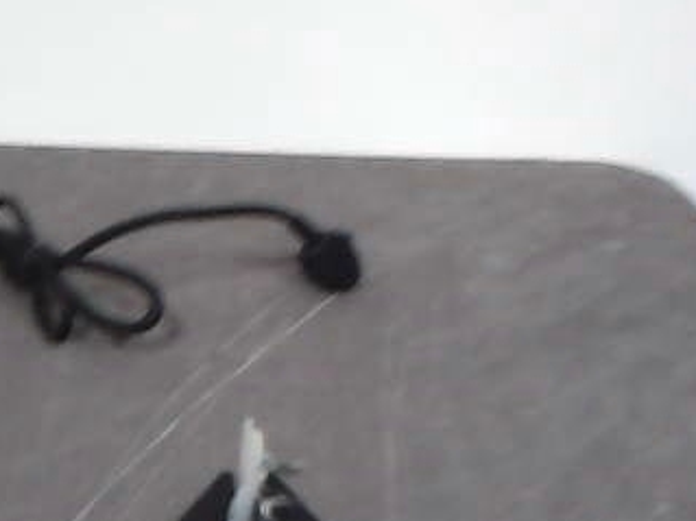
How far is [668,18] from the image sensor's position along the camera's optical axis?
775mm

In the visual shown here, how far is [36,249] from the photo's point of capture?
522mm

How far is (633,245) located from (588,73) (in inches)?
6.20

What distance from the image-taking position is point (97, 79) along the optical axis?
2.385ft

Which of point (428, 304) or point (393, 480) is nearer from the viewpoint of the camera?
point (393, 480)

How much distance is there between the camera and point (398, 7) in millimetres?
738

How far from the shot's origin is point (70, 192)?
26.48 inches

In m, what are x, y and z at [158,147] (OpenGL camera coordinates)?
(-0.148, 0.089, -0.763)

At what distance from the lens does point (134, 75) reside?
73.0 cm

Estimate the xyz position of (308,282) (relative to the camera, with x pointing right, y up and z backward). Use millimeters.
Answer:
(-24, -13, -604)

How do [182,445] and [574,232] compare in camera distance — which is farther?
[574,232]

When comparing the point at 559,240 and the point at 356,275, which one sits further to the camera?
the point at 559,240

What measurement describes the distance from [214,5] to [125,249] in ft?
0.69

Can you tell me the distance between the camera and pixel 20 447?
43.5 centimetres

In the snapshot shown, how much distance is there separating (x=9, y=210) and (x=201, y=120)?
0.731 ft

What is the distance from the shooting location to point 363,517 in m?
0.43

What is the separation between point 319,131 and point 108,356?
326mm

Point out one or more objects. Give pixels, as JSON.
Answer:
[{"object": "cord", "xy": [70, 269]}]
